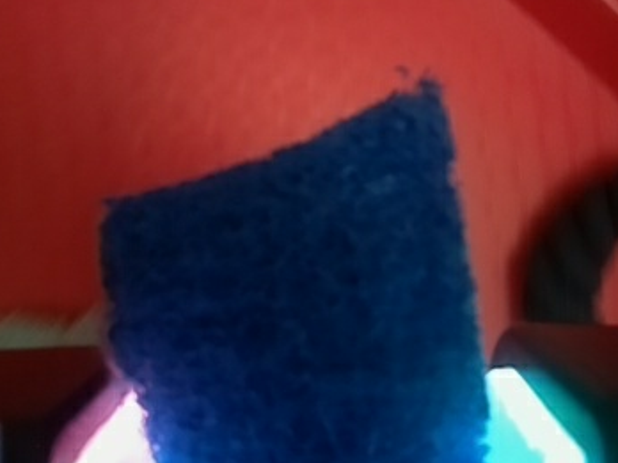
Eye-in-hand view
Q: If I drew a straight line from the surface at x=316, y=22 to the surface at x=256, y=141, how long would it be in inches?
A: 1.2 inches
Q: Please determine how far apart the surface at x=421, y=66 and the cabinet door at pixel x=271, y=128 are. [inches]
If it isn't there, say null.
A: null
Q: Distance between the surface at x=110, y=45 and the surface at x=574, y=66 please
[inches]
A: 4.4 inches
